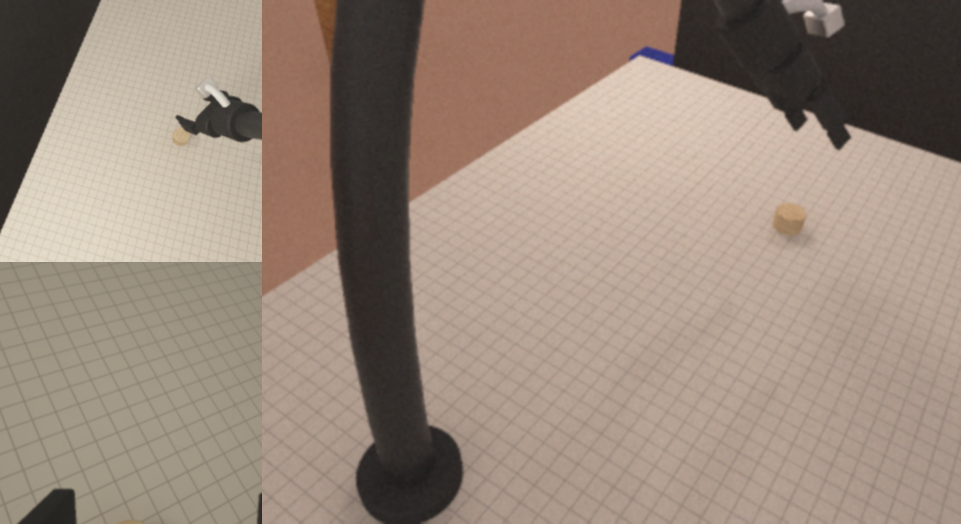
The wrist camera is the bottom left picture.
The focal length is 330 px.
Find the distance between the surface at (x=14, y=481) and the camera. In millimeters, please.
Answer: around 272 mm
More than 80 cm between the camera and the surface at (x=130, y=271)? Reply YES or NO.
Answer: NO
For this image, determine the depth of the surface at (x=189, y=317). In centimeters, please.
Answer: around 37.3 cm
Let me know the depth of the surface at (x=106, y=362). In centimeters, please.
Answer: around 33.4 cm
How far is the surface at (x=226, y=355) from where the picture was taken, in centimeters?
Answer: around 34.8 cm
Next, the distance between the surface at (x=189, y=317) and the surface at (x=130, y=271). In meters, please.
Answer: around 0.090 m
